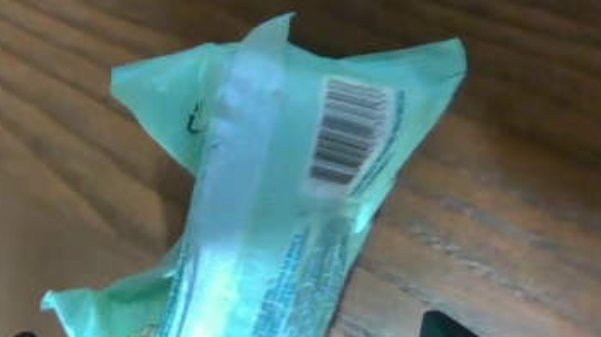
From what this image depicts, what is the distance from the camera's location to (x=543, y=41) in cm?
13.8

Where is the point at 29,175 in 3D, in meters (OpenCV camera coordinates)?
(-0.100, 0.003, 0.192)

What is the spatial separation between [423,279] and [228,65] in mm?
74

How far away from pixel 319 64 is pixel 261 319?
0.059m

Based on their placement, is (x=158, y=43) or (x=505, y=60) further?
(x=158, y=43)

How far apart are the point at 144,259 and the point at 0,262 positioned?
68mm

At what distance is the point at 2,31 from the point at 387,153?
0.155 meters

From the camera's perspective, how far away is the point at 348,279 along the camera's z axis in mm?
154

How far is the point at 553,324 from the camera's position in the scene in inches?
5.46

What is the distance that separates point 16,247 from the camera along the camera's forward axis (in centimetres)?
19.5

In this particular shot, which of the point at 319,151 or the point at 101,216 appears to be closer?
the point at 319,151

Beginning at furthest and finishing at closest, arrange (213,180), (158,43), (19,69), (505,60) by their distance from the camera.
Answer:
1. (19,69)
2. (158,43)
3. (505,60)
4. (213,180)

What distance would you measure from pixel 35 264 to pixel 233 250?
0.372 feet

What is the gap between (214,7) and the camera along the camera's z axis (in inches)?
6.53

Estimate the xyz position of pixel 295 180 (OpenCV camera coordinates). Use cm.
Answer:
(-0.2, 0.3, 11.9)

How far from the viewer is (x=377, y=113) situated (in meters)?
0.126

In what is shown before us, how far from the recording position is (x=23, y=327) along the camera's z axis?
0.195 metres

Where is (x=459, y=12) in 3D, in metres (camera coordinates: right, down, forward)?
(0.038, -0.038, 0.144)

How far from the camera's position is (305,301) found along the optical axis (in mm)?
131

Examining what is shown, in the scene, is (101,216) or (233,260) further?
(101,216)

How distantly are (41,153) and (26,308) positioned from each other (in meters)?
0.059

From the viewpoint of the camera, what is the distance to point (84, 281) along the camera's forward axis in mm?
185

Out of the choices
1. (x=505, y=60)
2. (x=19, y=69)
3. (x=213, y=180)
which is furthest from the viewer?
(x=19, y=69)
